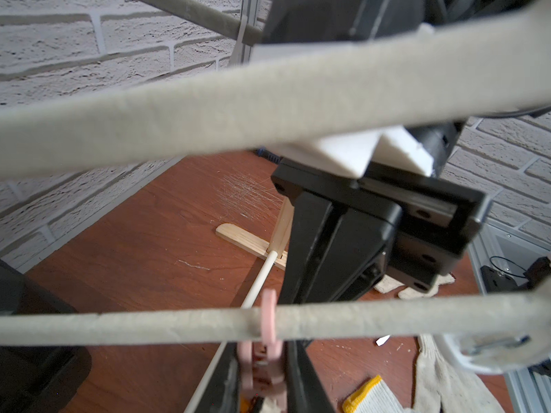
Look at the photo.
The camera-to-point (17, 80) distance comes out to 25.3 cm.
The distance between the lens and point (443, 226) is 11.7 cm.
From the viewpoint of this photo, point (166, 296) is 32.9 cm away.
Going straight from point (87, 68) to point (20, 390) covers 35.5 cm.
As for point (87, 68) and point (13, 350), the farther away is point (87, 68).
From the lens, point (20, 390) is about 14.9 cm away.
